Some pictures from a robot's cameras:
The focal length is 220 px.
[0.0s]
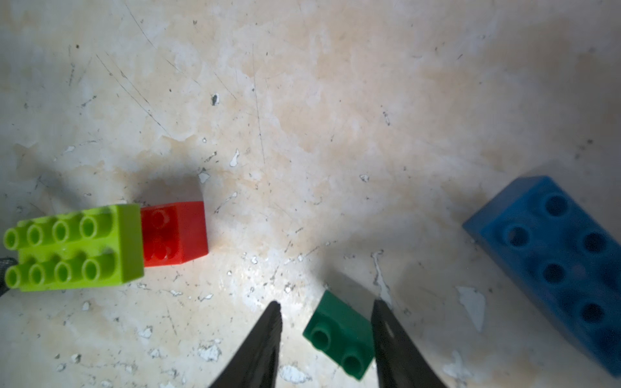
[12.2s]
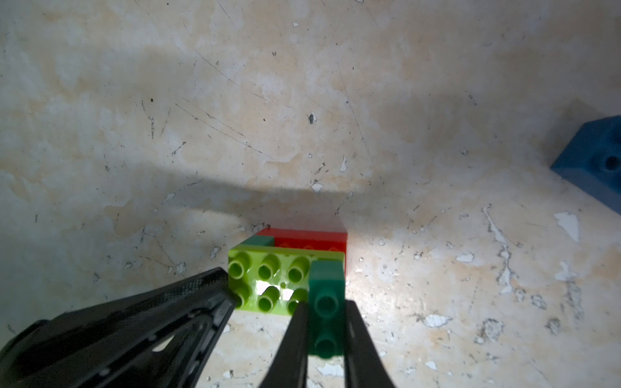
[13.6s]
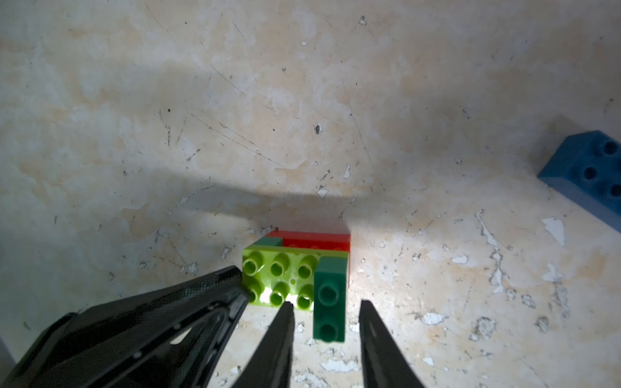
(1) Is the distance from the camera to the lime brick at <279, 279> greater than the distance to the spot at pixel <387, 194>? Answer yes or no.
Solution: no
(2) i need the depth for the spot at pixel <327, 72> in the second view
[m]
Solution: 0.150
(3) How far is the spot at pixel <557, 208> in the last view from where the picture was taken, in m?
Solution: 0.145
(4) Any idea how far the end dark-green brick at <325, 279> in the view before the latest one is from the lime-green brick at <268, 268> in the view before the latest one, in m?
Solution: 0.043
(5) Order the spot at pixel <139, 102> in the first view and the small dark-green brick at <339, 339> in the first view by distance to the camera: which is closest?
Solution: small dark-green brick at <339, 339> in the first view
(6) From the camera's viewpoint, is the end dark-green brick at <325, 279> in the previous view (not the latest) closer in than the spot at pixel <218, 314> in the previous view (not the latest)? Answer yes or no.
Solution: yes
